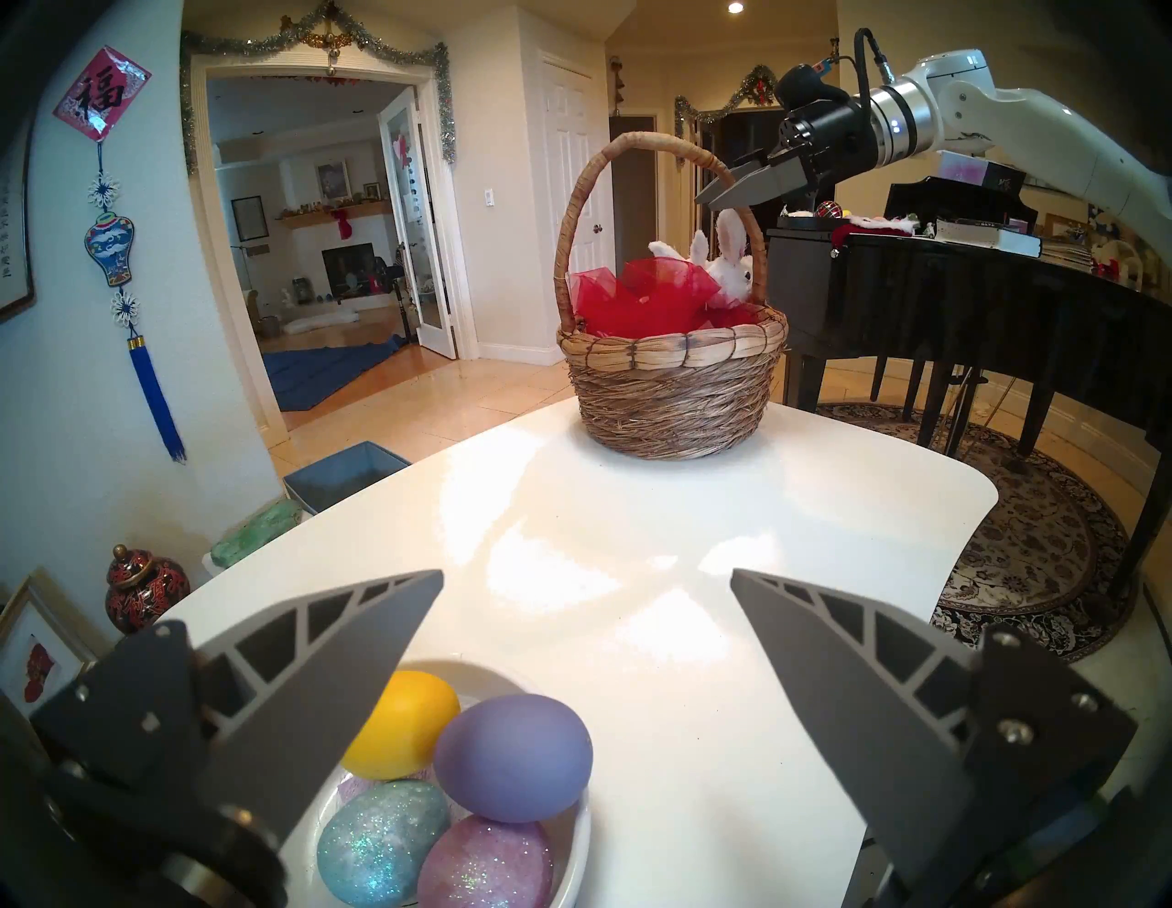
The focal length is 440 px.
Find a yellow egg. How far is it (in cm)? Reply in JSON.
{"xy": [405, 723], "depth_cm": 15.2}
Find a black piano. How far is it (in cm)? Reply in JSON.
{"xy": [952, 285], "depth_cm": 86.1}
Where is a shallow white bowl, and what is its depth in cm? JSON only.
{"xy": [574, 843], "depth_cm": 12.7}
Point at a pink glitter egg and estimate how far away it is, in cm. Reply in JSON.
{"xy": [484, 858], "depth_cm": 11.8}
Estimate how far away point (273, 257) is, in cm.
458.6
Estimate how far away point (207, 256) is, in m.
1.857
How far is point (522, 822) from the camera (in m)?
0.125
